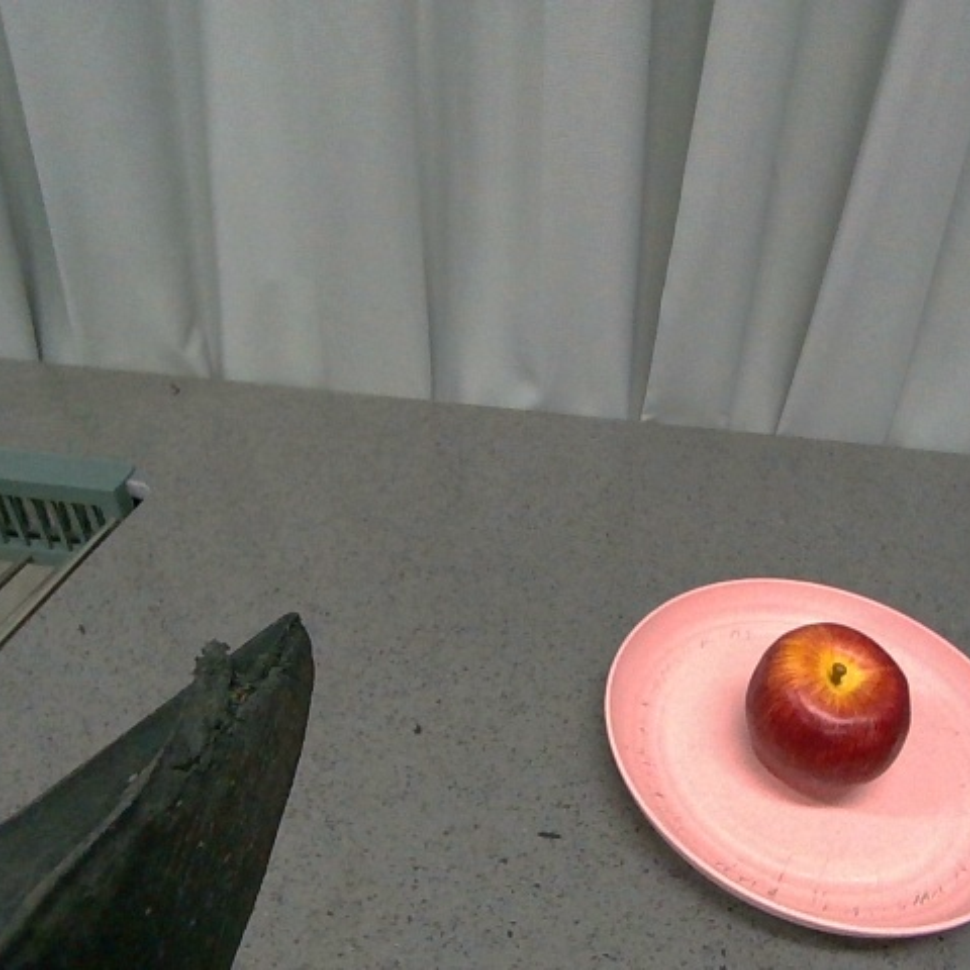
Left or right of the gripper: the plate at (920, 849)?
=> right
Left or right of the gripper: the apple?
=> right
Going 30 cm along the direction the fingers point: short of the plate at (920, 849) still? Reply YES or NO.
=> NO
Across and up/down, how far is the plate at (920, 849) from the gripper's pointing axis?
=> 16.4 cm to the right, 27.9 cm down
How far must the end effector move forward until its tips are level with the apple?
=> 20.9 cm
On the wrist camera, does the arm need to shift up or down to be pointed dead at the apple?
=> down
